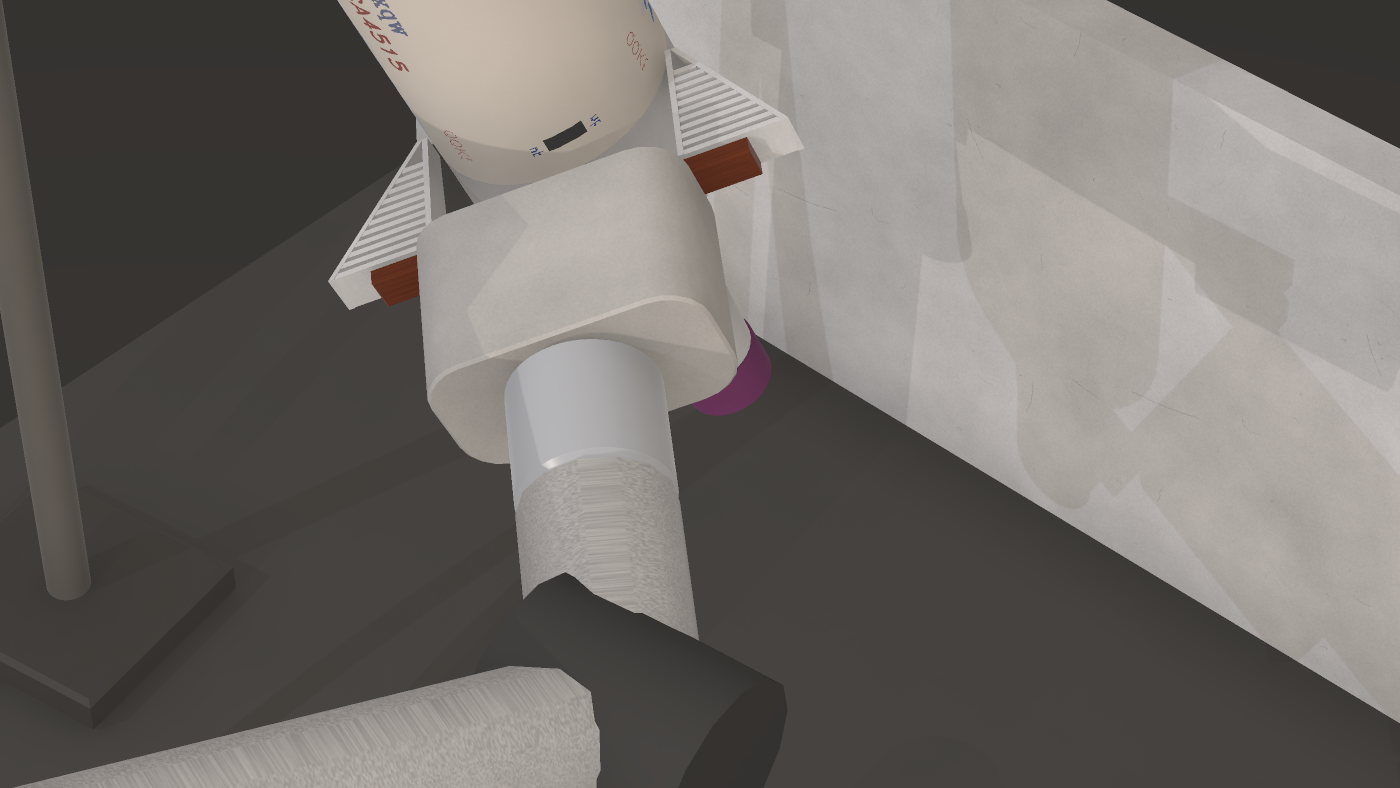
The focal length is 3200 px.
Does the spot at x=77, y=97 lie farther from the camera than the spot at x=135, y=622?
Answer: Yep.
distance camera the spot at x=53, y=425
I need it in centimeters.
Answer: About 108.0cm.
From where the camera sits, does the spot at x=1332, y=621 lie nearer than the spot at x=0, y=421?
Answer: Yep.
